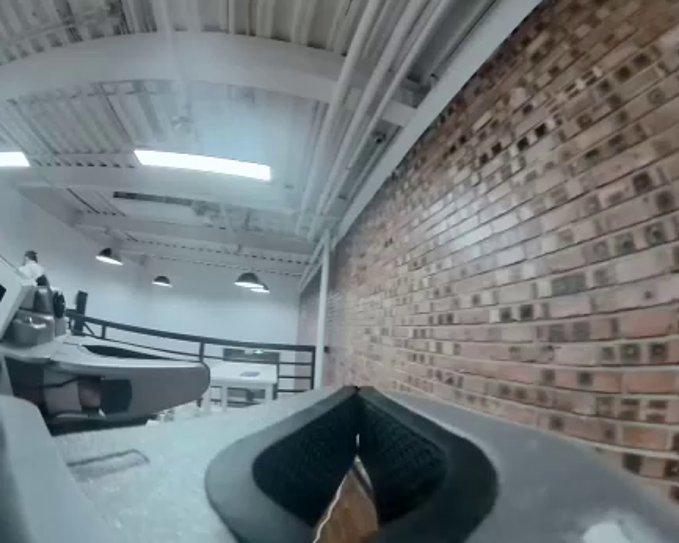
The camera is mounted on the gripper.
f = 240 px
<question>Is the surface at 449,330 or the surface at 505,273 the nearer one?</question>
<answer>The surface at 505,273.</answer>
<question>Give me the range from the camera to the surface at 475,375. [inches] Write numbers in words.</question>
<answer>Twenty-nine inches.</answer>
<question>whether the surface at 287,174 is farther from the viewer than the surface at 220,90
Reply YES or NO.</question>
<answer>YES.</answer>
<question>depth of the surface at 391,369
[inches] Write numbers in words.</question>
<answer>Fifty-seven inches.</answer>
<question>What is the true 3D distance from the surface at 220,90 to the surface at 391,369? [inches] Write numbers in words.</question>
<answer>Ninety-seven inches.</answer>
